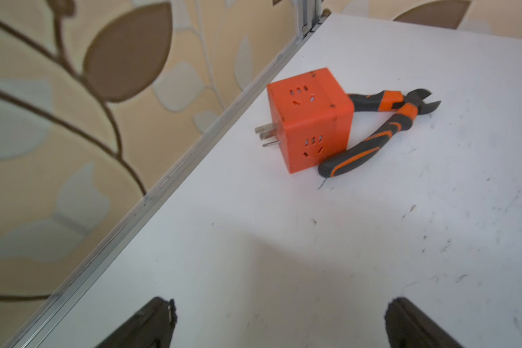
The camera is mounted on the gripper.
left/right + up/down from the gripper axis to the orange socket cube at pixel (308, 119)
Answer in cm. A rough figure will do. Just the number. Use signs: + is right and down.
2, -5
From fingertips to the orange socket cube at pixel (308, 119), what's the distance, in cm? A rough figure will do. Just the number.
13
